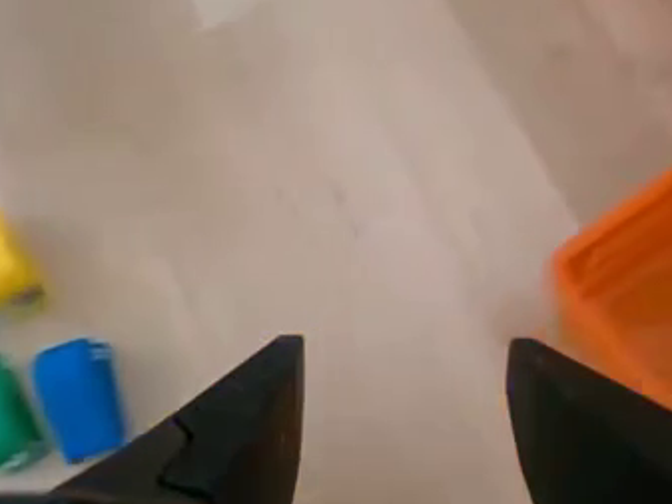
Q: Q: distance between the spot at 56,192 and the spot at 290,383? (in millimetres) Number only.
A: 193
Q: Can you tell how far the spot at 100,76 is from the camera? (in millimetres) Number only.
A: 261
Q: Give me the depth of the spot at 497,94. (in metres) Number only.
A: 0.247
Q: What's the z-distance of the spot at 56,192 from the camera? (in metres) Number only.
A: 0.249
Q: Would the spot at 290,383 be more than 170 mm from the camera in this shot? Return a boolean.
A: False
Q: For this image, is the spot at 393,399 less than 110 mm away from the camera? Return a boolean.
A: False
